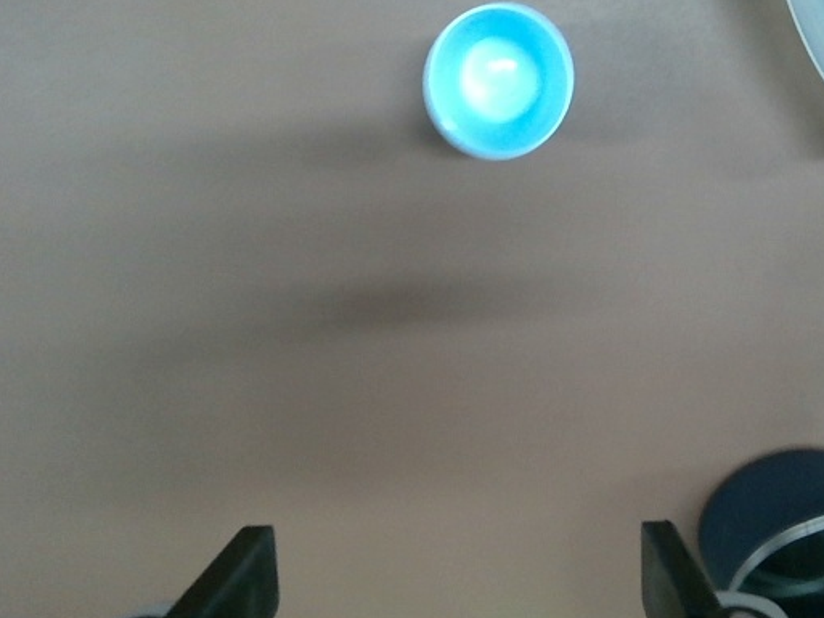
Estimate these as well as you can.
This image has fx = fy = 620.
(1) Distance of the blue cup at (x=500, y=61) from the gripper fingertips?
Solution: ~306 mm
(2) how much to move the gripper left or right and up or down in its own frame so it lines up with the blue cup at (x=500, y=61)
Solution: right by 12 mm, up by 184 mm
